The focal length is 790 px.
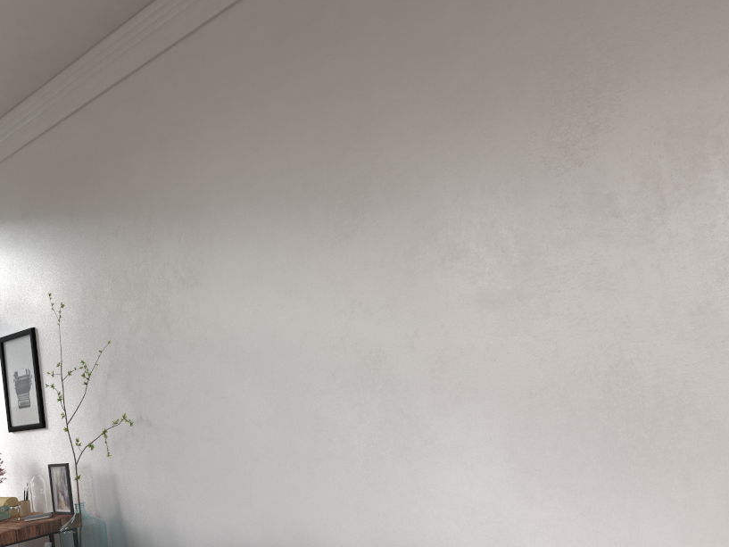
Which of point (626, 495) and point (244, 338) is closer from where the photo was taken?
point (626, 495)

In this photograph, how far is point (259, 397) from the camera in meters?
4.48

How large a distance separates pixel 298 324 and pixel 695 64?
2279 millimetres

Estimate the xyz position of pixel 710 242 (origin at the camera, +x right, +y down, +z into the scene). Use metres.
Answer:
(1.23, -0.11, 2.89)

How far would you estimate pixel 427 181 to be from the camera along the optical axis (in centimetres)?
370

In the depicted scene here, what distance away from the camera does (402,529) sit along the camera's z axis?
3793mm

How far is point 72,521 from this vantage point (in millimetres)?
5205

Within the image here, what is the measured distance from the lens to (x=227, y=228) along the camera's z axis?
4.66 metres

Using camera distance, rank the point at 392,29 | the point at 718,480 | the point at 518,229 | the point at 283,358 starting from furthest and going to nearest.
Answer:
the point at 283,358 → the point at 392,29 → the point at 518,229 → the point at 718,480

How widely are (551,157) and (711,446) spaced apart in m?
1.27

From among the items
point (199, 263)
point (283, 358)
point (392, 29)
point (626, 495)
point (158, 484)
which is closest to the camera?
point (626, 495)

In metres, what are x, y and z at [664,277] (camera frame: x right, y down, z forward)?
(1.11, 0.02, 2.99)

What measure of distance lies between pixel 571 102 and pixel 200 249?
2484 mm

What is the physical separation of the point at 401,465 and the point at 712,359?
1.54 meters

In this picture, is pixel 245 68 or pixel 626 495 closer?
pixel 626 495

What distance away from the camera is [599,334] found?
315cm

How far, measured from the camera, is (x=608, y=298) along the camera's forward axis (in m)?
3.13

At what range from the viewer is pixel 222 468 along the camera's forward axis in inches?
185

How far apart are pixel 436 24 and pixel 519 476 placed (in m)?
2.04

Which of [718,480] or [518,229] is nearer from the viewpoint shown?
[718,480]

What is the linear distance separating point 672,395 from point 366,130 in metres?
1.89

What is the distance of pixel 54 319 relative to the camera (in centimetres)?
605

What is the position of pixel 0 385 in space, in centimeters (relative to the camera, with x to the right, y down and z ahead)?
(-317, 97, 670)
